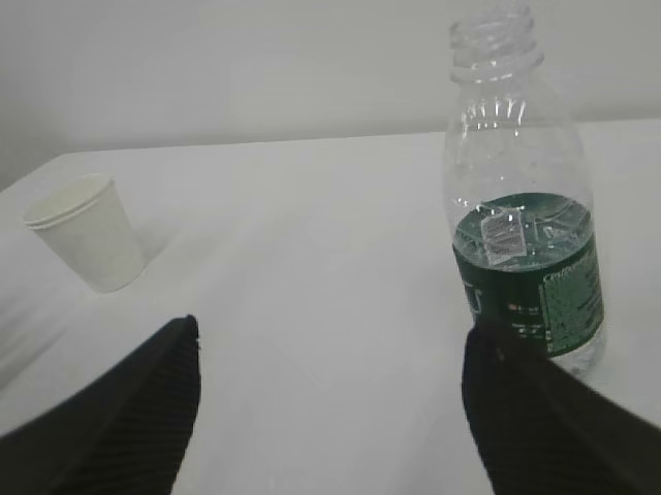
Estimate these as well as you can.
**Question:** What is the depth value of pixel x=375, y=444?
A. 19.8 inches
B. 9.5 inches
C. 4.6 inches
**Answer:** B. 9.5 inches

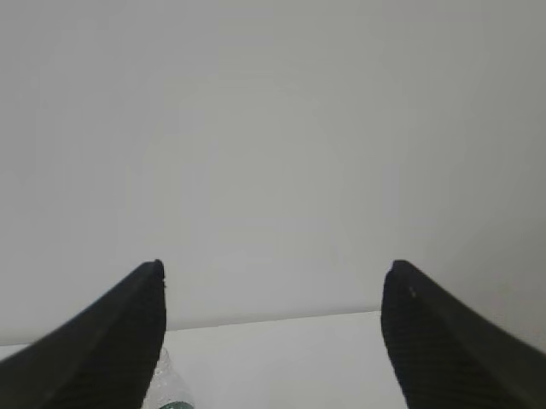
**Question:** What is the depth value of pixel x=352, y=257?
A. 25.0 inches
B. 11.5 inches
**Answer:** A. 25.0 inches

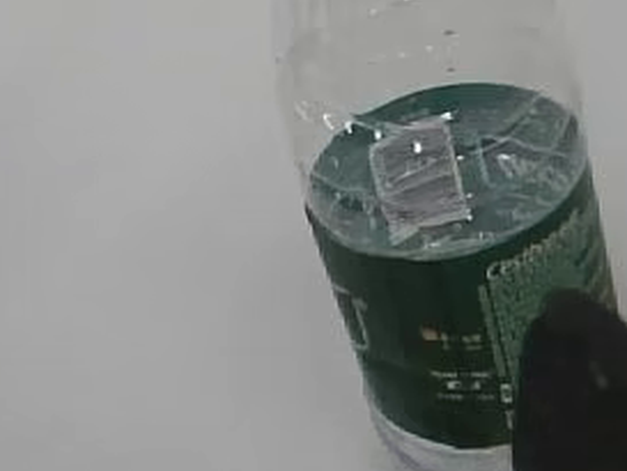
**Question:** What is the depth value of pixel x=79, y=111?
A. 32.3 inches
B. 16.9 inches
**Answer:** B. 16.9 inches

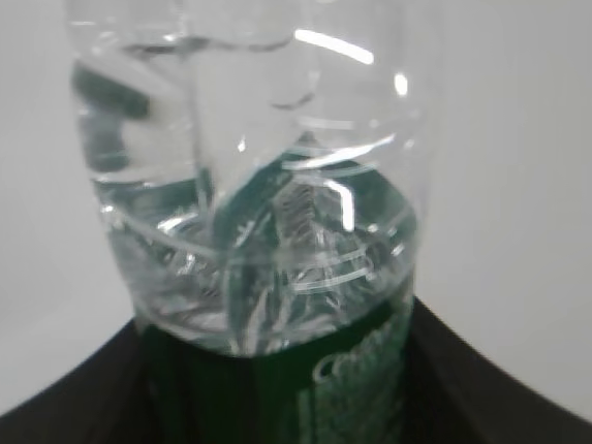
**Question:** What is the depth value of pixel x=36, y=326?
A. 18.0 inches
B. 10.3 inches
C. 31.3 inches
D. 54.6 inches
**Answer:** B. 10.3 inches

